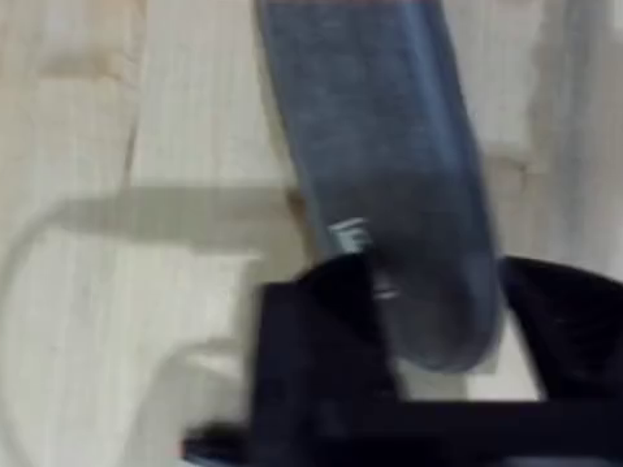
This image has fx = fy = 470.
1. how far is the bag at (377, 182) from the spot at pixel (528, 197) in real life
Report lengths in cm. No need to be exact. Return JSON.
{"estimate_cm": 12}
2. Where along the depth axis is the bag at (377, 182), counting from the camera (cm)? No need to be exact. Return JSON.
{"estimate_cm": 20}
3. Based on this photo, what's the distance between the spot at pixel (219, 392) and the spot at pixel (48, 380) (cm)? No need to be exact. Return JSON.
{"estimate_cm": 8}
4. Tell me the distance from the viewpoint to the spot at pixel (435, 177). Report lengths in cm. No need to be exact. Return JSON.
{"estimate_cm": 18}
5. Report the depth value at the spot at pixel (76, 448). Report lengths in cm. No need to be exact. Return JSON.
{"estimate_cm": 23}
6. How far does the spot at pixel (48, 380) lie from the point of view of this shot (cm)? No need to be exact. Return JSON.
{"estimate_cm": 23}
